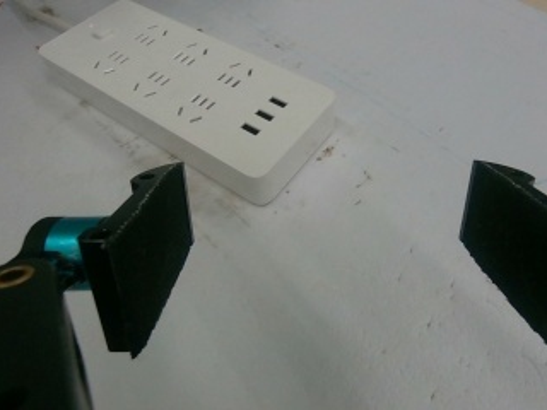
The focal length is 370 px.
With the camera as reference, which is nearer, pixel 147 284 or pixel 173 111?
pixel 147 284

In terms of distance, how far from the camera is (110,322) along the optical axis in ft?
0.256

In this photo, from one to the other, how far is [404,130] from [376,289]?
12.0 centimetres

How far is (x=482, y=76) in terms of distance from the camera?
0.282m

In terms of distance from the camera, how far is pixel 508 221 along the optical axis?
3.51 inches

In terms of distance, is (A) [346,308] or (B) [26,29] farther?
(B) [26,29]

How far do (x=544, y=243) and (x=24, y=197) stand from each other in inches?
11.05

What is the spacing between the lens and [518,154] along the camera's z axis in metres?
0.239

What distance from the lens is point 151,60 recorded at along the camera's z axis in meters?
0.271

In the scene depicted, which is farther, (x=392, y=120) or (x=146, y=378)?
(x=392, y=120)

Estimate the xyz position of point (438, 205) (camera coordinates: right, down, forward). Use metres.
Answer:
(0.102, 0.001, 0.223)

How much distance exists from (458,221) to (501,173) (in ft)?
0.444

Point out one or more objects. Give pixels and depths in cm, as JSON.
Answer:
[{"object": "strip", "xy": [192, 94], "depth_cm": 24.9}]

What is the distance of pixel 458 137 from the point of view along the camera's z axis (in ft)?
0.822

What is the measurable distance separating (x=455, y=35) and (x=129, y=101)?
273 mm

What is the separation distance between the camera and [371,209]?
22.6 centimetres

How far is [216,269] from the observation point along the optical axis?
0.698 ft

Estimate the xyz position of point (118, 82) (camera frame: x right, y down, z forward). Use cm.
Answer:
(-10.6, -8.4, 26.1)
